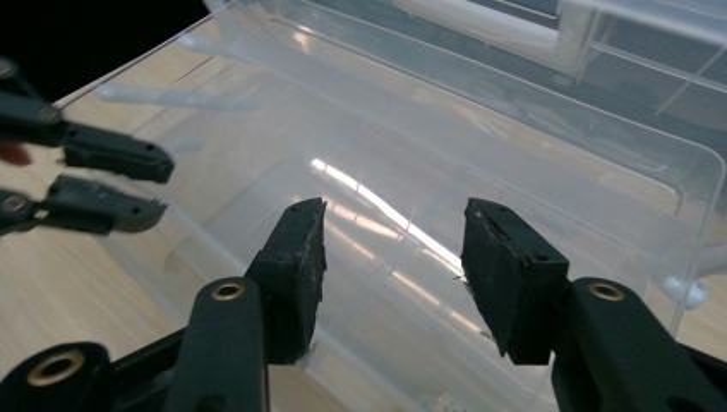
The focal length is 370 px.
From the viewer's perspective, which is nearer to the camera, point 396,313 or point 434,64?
point 396,313

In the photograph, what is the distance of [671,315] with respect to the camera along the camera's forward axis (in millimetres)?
292

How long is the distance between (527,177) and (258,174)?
273 mm

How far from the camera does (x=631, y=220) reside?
0.34m

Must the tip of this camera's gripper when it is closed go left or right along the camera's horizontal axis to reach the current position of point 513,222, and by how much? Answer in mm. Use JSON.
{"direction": "right", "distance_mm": 27}

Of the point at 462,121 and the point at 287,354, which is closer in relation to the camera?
the point at 287,354

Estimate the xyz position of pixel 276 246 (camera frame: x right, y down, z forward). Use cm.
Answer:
(-1.8, 0.8, 7.7)

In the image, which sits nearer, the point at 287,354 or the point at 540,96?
the point at 287,354

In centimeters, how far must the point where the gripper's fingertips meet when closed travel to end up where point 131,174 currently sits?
12.7

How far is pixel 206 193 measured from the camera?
371 millimetres

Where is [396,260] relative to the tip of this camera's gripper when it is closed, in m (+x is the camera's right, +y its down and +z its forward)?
(0.021, 0.041, 0.213)

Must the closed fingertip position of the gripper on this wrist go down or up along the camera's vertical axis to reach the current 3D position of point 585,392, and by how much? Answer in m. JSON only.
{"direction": "down", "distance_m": 0.025}

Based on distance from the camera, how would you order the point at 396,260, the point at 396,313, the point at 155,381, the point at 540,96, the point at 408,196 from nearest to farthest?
1. the point at 155,381
2. the point at 396,313
3. the point at 396,260
4. the point at 408,196
5. the point at 540,96

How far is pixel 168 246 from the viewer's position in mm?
337

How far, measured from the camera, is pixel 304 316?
76 mm

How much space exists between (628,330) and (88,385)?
81 mm

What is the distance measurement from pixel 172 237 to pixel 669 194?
0.47 metres

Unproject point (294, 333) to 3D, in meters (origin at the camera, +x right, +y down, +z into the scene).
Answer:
(-0.014, 0.026, 0.074)

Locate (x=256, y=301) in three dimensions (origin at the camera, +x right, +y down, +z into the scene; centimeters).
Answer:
(-1.8, 1.7, 6.5)

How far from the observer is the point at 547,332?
0.07 metres

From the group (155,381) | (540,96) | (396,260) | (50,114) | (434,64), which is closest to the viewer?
(155,381)

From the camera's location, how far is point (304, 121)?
0.43m

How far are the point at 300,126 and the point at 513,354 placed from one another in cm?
38.0

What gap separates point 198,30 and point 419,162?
1.298ft

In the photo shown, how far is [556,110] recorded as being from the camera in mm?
407

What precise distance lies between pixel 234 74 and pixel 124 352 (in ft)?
1.12

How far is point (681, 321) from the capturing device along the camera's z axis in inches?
11.40
